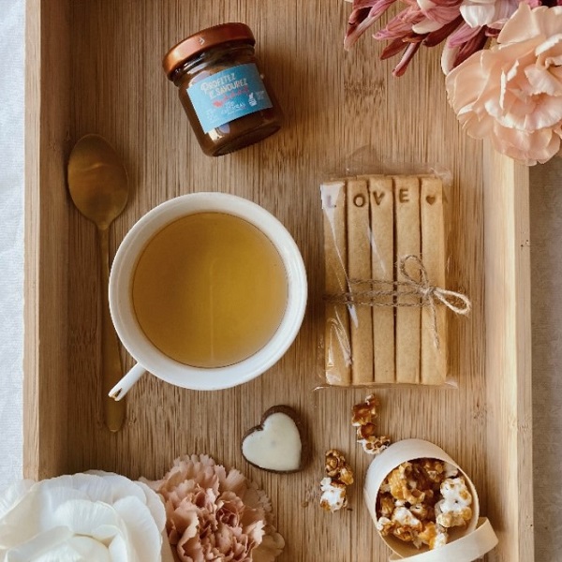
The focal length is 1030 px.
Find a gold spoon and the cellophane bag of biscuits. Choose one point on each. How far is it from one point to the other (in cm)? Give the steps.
Gold spoon: pixel (102, 211), depth ~ 46.1 cm
Cellophane bag of biscuits: pixel (386, 280), depth ~ 45.0 cm
Offset across the image ~ 12.9 cm
Depth offset = 46.1 - 45.0 = 1.1 cm
Total distance = sqrt(offset across the image**2 + depth offset**2) = sqrt(12.9**2 + 1.1**2) = 12.9 cm
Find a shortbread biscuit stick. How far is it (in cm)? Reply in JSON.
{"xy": [435, 278], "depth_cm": 44.8}
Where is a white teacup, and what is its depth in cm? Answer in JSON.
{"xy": [140, 339], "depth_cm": 43.2}
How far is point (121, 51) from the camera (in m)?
0.465
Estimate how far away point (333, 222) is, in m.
0.451
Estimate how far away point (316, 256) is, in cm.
46.4
